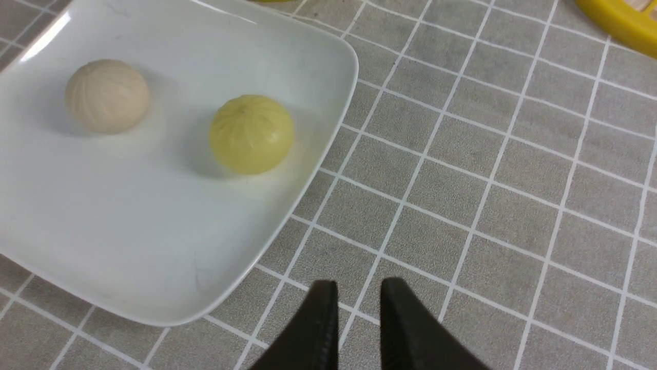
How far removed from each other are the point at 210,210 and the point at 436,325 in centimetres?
24.5

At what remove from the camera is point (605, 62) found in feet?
1.218

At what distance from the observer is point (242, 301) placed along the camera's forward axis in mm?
291

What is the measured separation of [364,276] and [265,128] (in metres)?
0.113

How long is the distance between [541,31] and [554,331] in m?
0.245

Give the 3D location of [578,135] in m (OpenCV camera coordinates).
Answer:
(0.175, -0.042, 0.341)

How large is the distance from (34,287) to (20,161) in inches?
3.70

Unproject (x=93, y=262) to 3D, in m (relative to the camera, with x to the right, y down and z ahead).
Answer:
(-0.157, 0.044, 0.300)

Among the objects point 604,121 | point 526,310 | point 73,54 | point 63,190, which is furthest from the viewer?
point 73,54

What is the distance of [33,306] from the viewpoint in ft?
0.960

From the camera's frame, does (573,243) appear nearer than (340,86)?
Yes

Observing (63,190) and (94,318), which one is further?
(63,190)

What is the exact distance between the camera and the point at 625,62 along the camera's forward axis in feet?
1.219

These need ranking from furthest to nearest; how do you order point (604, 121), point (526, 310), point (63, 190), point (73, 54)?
point (73, 54)
point (604, 121)
point (63, 190)
point (526, 310)

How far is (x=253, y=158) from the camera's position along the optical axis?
295 mm

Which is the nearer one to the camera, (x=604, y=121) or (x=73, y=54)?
(x=604, y=121)

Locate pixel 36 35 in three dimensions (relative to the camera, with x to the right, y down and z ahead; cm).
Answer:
(-25.3, -13.2, 38.9)

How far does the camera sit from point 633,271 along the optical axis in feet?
0.972

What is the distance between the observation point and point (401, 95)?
0.358 metres

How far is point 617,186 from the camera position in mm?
323

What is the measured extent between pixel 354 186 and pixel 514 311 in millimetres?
128

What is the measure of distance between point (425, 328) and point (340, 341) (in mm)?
201

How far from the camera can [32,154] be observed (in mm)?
333
